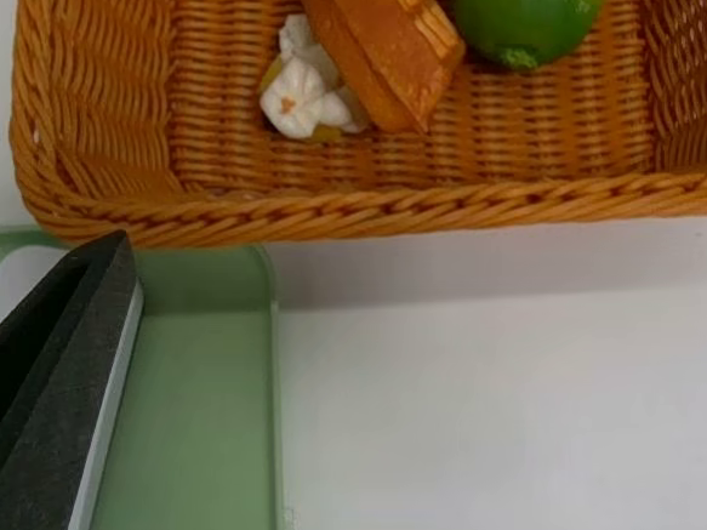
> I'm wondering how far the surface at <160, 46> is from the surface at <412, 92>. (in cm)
~13.9 cm
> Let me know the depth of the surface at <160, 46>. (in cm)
The camera is 36.7 cm from the surface at <160, 46>.
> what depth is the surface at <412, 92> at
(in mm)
Estimated at 292 mm.
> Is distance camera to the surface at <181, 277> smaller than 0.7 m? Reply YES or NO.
YES
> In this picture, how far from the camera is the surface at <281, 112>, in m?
0.330 m.
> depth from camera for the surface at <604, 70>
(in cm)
Somewhere near 36.7 cm.
